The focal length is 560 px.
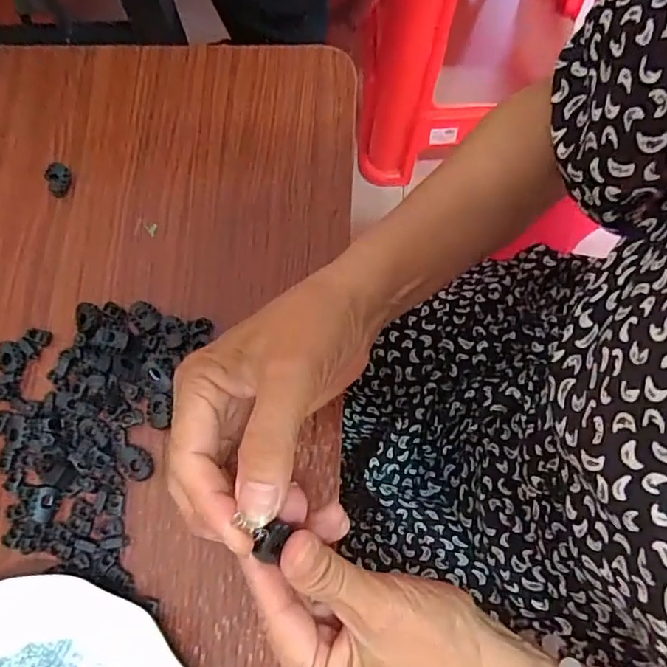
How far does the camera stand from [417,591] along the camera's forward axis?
230 mm

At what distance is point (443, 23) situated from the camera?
0.75m

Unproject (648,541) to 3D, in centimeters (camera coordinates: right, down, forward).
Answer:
(12.2, 8.1, 21.3)

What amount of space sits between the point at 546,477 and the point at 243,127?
0.32 meters

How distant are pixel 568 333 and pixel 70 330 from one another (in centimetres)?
30.8

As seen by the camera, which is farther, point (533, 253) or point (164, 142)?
point (533, 253)

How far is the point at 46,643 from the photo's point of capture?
0.30 m

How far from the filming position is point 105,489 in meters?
0.33

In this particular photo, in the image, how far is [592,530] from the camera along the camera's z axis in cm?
25.6

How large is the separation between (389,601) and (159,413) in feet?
0.62

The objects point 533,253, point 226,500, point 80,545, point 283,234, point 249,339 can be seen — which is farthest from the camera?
point 533,253

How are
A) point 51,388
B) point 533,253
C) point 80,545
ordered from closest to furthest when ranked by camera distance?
point 80,545, point 51,388, point 533,253

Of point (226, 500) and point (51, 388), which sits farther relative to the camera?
point (51, 388)

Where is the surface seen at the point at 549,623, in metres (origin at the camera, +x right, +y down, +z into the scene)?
(0.145, 0.195, 0.362)

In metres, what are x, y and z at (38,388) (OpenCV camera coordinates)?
(-0.190, 0.036, 0.352)

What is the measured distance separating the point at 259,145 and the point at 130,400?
203 millimetres

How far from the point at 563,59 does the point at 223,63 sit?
0.765 feet

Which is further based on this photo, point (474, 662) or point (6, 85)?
point (6, 85)

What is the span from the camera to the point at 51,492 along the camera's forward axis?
32.6 centimetres

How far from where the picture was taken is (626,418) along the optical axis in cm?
22.6

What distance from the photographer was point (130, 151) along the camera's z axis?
1.347 feet

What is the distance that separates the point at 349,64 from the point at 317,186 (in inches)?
3.66

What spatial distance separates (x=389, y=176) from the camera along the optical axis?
974 mm
